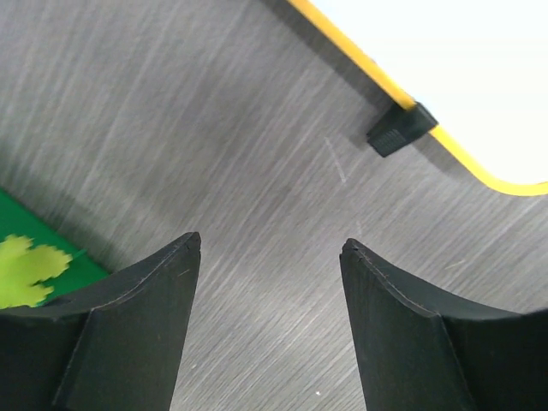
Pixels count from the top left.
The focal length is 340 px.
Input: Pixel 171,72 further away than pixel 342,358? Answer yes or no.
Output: No
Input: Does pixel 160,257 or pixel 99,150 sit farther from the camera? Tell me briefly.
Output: Pixel 99,150 is farther.
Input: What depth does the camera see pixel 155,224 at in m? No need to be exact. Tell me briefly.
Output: Approximately 0.21m.
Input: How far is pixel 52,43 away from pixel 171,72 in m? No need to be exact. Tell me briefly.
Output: That's roughly 0.07m.
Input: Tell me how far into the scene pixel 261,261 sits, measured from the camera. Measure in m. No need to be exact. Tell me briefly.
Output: I'd estimate 0.21m.
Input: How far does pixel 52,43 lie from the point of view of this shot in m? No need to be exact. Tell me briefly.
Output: Somewhere near 0.19m.
